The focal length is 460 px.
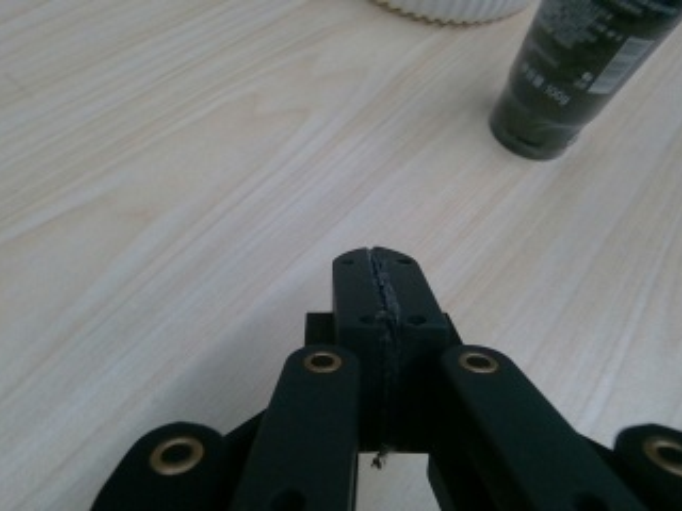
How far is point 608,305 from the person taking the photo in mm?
172

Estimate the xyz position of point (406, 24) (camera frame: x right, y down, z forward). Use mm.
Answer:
(34, -120, 241)

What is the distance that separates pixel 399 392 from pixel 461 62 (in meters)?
0.20

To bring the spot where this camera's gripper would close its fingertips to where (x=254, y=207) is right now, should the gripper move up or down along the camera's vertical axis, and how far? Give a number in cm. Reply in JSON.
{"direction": "up", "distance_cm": 2.5}

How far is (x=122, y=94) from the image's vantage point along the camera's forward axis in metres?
0.19

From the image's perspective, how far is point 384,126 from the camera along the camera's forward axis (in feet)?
0.66

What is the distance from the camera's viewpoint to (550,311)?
0.551 feet

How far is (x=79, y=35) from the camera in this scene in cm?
20.7

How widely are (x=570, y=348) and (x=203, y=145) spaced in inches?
6.16

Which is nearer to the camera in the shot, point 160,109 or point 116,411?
point 116,411

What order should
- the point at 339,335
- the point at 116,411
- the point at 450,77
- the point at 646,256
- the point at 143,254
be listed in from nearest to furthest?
1. the point at 339,335
2. the point at 116,411
3. the point at 143,254
4. the point at 646,256
5. the point at 450,77

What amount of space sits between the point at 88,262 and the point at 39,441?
2.23 inches

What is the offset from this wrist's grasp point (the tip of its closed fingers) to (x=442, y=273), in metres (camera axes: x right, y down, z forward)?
(0.030, -0.001, 0.056)

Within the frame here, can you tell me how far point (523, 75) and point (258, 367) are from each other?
0.15 meters

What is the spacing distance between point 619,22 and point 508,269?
0.09 m

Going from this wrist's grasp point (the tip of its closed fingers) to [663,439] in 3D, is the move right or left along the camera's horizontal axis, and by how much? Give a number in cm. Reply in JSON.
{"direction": "right", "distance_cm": 3.3}

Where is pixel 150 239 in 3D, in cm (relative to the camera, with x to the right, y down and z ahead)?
(-6.7, -0.6, 16.1)

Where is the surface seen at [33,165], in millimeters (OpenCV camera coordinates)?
(-115, -34, 169)

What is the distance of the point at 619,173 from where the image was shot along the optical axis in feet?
0.68

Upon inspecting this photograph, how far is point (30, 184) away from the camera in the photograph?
0.17 meters

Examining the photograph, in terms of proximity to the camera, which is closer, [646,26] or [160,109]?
[646,26]

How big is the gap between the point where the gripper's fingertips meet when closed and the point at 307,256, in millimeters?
56

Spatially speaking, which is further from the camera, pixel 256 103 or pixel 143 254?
pixel 256 103

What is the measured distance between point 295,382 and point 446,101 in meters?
0.18

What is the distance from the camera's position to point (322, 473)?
5.1 cm

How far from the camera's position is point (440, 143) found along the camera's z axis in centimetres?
20.2

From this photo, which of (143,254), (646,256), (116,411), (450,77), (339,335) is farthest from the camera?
(450,77)
